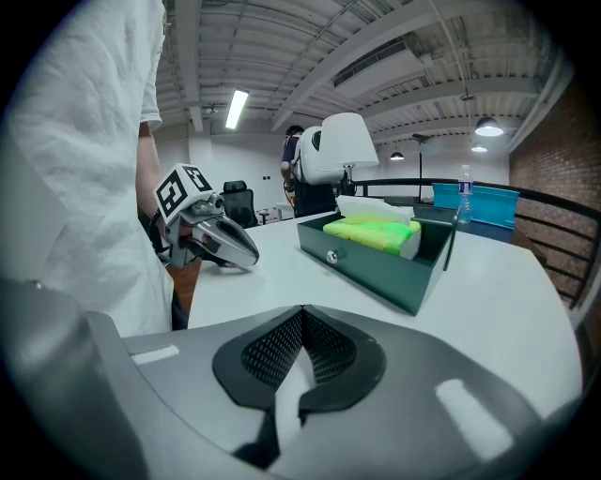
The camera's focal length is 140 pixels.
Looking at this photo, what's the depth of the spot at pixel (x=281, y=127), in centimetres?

343.4 cm

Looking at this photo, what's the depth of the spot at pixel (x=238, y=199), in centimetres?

184.4 cm

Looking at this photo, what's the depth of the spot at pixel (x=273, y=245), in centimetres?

34.3 cm

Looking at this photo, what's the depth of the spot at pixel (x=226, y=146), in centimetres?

294.8 cm

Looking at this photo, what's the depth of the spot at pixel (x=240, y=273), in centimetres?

22.6 cm

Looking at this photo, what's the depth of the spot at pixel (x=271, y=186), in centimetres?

369.4 cm

